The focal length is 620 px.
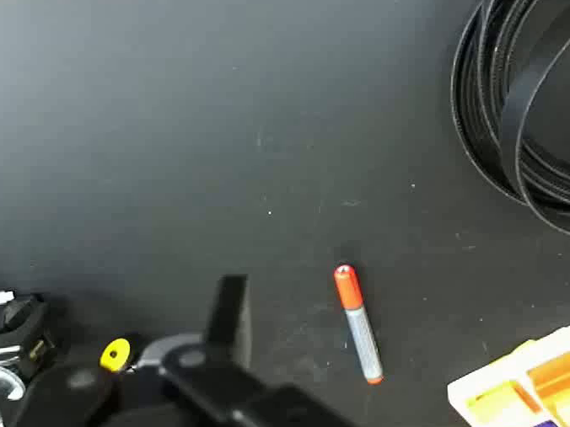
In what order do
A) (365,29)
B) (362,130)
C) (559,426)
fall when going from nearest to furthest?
(365,29) < (362,130) < (559,426)

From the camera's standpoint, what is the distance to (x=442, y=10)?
1.410 feet

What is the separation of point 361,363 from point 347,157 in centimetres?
20.9

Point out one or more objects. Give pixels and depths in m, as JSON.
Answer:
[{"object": "marker", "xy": [359, 326], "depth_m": 0.554}]

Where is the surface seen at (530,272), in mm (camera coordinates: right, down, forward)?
(212, 51, 525)

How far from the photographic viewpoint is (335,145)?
48.8 cm

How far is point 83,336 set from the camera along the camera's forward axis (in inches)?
24.63

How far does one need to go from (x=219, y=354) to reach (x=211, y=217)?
1.376ft

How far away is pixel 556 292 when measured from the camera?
20.94 inches

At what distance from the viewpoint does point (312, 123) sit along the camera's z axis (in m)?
0.481

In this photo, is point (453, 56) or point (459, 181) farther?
point (459, 181)

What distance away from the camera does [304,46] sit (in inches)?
17.87

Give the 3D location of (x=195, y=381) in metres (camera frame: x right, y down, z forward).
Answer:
(-0.016, 0.030, 0.109)

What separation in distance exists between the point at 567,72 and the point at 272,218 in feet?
0.831

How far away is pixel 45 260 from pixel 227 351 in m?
0.508

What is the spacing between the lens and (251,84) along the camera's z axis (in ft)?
1.550

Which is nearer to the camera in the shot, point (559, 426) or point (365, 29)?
point (365, 29)

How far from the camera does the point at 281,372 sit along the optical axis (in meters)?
0.617
